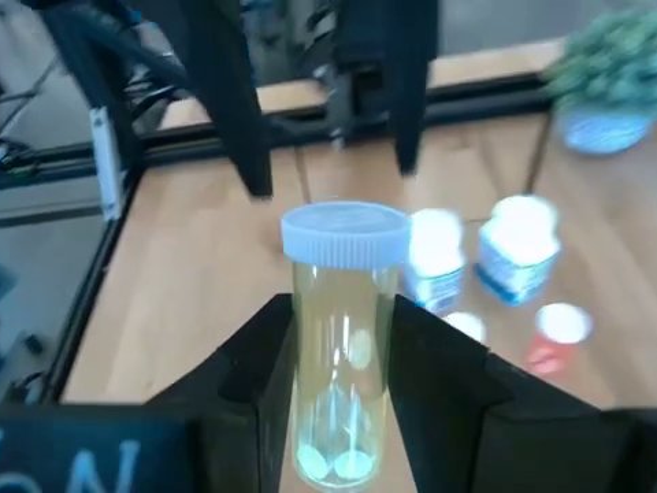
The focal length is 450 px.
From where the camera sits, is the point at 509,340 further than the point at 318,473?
Yes

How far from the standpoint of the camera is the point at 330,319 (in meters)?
0.088

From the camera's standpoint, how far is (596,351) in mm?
389

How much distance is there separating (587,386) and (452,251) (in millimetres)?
166

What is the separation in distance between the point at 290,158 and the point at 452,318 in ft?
1.295

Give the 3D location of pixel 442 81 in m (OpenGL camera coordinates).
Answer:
(0.178, 0.261, -0.705)

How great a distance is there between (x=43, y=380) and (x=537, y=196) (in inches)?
22.46

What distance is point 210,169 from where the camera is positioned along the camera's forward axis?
0.638 metres

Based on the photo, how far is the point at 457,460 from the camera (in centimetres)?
6.7

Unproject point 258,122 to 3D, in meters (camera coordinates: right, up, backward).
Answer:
(-0.017, 0.030, -0.106)

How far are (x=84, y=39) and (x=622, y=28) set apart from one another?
0.609 m

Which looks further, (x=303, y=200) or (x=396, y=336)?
(x=303, y=200)

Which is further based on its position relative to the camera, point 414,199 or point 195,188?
point 195,188

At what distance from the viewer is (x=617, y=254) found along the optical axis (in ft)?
1.482

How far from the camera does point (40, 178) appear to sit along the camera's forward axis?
67.9cm

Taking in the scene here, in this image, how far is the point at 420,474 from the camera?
81 mm

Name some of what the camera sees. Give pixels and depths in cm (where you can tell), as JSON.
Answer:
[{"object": "clear bottle", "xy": [338, 341]}, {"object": "cap", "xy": [346, 238], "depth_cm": 8.0}]

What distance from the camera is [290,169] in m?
0.614
